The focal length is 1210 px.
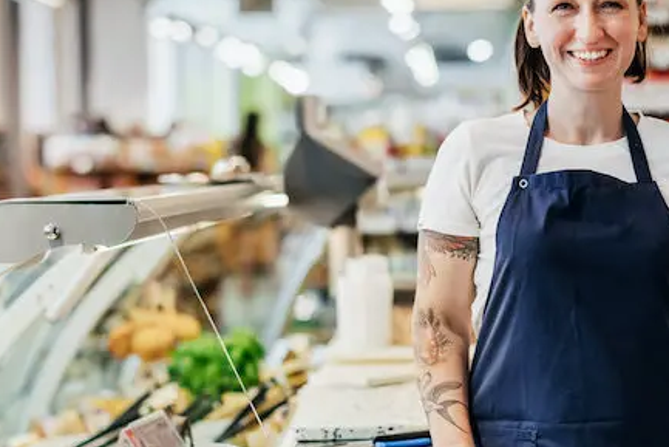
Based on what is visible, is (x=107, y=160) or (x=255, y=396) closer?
(x=255, y=396)

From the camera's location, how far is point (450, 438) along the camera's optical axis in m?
2.01

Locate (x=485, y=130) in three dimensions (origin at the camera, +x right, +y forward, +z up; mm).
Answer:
(261, 2084, 160)

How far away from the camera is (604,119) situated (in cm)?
206

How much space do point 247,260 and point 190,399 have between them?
4154 mm

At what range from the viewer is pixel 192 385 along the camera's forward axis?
3.08 metres

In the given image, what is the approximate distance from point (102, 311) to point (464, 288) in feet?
5.09

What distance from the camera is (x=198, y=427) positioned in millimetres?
2810

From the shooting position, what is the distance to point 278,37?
21.0 m

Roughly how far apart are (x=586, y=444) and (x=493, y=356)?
22cm

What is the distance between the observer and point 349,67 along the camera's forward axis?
914 inches

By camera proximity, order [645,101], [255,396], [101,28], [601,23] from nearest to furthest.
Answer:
[601,23] < [255,396] < [645,101] < [101,28]

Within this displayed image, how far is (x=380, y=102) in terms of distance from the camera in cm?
2436

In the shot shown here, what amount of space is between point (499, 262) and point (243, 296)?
13.9ft

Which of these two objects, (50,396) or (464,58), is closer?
(50,396)

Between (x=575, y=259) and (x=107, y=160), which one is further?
(x=107, y=160)

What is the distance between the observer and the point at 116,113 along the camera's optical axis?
1698 cm

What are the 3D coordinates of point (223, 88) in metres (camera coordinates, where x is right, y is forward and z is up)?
(-2.03, 22.37, 2.46)

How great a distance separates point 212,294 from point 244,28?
49.0ft

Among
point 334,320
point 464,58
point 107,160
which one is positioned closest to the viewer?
point 334,320

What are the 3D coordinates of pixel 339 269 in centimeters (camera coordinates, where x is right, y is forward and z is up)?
(2, 504, -19)

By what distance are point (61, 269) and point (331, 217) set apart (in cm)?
128

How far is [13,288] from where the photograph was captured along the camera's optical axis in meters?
3.42
